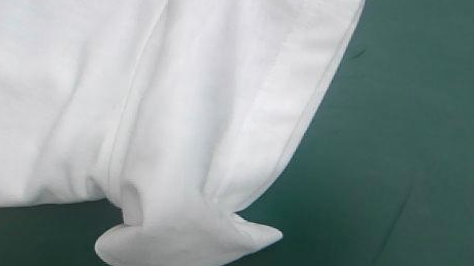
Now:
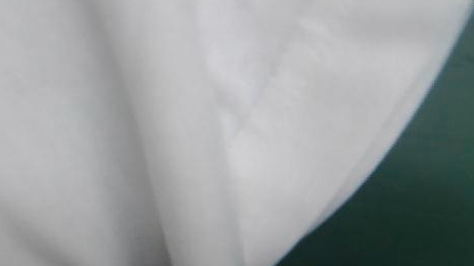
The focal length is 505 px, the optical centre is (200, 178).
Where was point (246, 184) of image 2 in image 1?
[265, 138]
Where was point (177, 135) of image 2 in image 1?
[239, 114]
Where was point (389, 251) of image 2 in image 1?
[327, 167]
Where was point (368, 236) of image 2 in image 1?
[318, 161]
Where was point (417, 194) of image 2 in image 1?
[335, 141]
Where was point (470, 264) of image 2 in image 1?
[362, 172]
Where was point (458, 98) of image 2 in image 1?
[345, 101]
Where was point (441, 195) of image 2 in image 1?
[345, 141]
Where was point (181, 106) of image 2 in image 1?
[240, 104]
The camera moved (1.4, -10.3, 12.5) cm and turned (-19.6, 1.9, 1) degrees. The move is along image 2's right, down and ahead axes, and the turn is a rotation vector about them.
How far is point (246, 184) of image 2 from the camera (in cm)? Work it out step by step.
Same point in image 1: (265, 138)
Lens distortion: small
Without the rotation = (265, 138) rotated by (19.6, -1.9, -1) degrees = (251, -49)
Disparity in y = -49 − 184 = -233 px
Pixels from centre = -49 − 178 = -227 px
Depth = (focal length × move down − pixels from centre × move ahead) / disparity = (505 × (-10.3) − (-227) × 12.5) / (-233) = (-5201.5 − (-2837.5)) / (-233) = -2364 / (-233) = 10.1 cm
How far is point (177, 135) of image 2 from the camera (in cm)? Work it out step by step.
Same point in image 1: (239, 114)
Lens distortion: small
Without the rotation = (239, 114) rotated by (19.6, -1.9, -1) degrees = (223, -78)
Disparity in y = -78 − 135 = -213 px
Pixels from centre = -78 − 178 = -256 px
Depth = (focal length × move down − pixels from centre × move ahead) / disparity = (505 × (-10.3) − (-256) × 12.5) / (-213) = (-5201.5 − (-3200)) / (-213) = -2001.5 / (-213) = 9.4 cm
